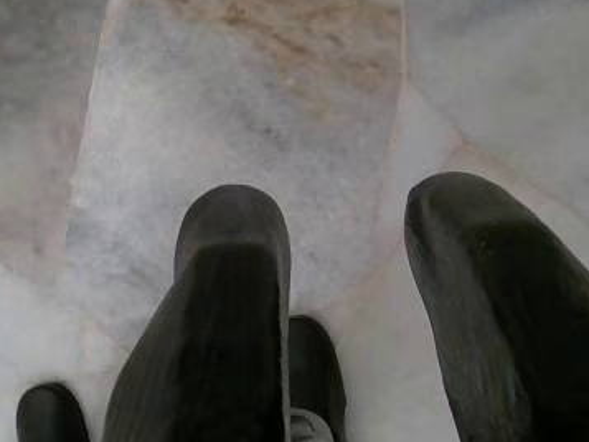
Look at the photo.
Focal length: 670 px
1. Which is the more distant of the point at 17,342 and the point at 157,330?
the point at 17,342
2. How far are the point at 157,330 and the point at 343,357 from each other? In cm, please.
59.0 centimetres
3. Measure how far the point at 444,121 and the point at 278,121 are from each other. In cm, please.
16.4 centimetres
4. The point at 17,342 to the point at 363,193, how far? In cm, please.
38.7 centimetres
